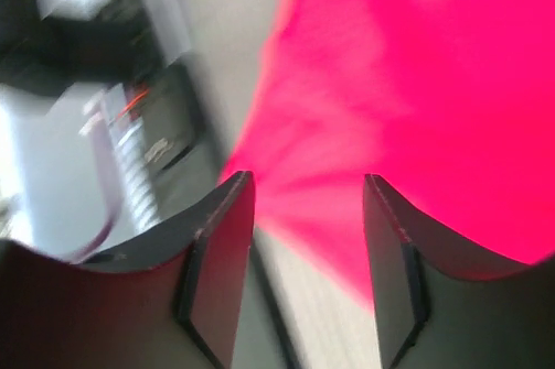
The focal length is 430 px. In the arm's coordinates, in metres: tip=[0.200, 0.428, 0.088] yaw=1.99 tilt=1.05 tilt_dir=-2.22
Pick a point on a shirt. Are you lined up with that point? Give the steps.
Shirt: pixel (478, 54)
Where the gripper would land if it went straight down: (405, 167)
Gap right in the image ≈ 0.035 m
Gap up in the image ≈ 0.049 m
Image right, in the arm's axes = (cos(yaw), sin(yaw)) = (cos(1.99), sin(1.99)) = (-0.407, 0.913)
Image up, in the arm's axes = (-sin(yaw), cos(yaw)) = (-0.913, -0.407)
Move = gap right × image right + gap up × image up = 0.035 × (-0.407, 0.913) + 0.049 × (-0.913, -0.407) = (-0.059, 0.012) m
Goal = tip + move = (0.200, 0.428) + (-0.059, 0.012) = (0.141, 0.440) m
Distance to move = √((-0.059)² + 0.012²) = 0.060 m
Lined up (within 0.02 m)? 0.060 ≥ 0.02, so no
